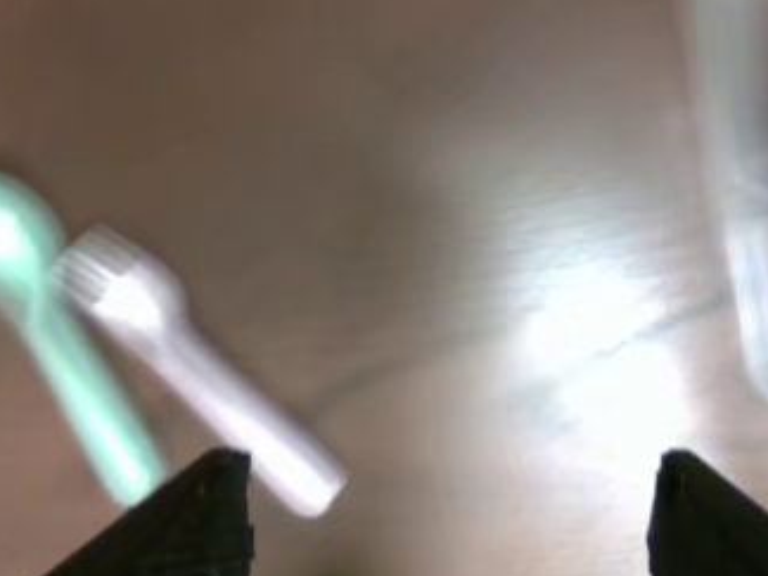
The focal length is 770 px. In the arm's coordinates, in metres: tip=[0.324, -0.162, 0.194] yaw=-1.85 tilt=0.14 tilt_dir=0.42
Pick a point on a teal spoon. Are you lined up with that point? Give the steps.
Teal spoon: at (1, 231)
Where the gripper would land: (484, 124)
Gap right in the image ~ -0.201 m
Gap up in the image ~ -0.053 m
Image right, in the arm's axes = (cos(yaw), sin(yaw)) = (cos(-1.85), sin(-1.85)) = (-0.276, -0.961)
Image up, in the arm's axes = (-sin(yaw), cos(yaw)) = (0.961, -0.276)
Move = gap right * image right + gap up * image up = -0.201 * (-0.276, -0.961) + (-0.053) * (0.961, -0.276) = (0.005, 0.208) m
New position = tip + move = (0.324, -0.162) + (0.005, 0.208) = (0.329, 0.046) m
Distance to move = sqrt(0.005**2 + 0.208**2) = 0.208 m
Lined up (within 0.02 m)? 0.208 >= 0.02, so no
